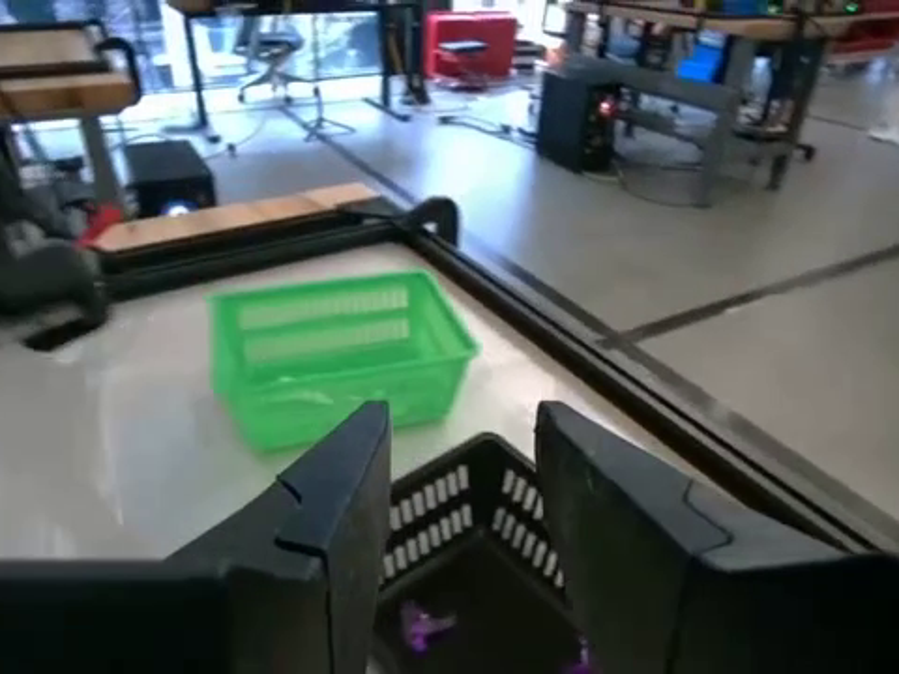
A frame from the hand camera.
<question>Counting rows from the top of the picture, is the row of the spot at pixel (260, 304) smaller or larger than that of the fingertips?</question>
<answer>smaller</answer>
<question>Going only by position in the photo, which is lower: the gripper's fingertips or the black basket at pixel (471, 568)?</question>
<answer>the black basket at pixel (471, 568)</answer>
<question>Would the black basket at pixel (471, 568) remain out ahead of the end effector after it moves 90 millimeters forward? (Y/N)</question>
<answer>Y</answer>
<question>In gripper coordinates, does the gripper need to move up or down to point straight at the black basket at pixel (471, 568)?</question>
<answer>down</answer>
